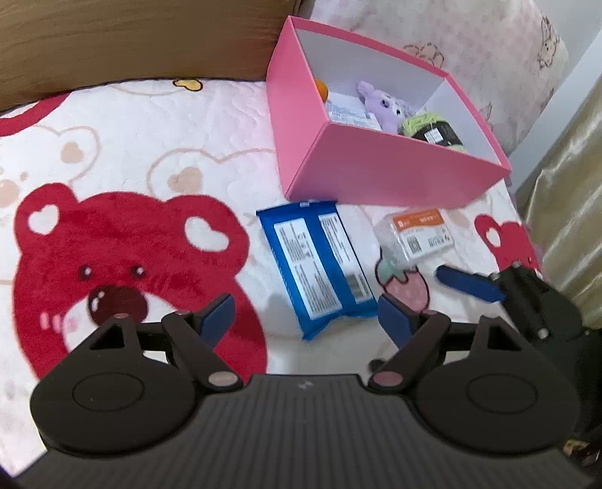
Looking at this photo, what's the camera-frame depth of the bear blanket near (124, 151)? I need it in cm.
23.6 cm
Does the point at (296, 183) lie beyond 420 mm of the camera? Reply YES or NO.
NO
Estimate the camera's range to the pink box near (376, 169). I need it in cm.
24.4 cm
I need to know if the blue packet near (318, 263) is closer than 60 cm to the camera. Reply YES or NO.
YES
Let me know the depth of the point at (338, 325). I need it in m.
0.238 m
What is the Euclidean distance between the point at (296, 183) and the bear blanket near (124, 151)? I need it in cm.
18.1 cm
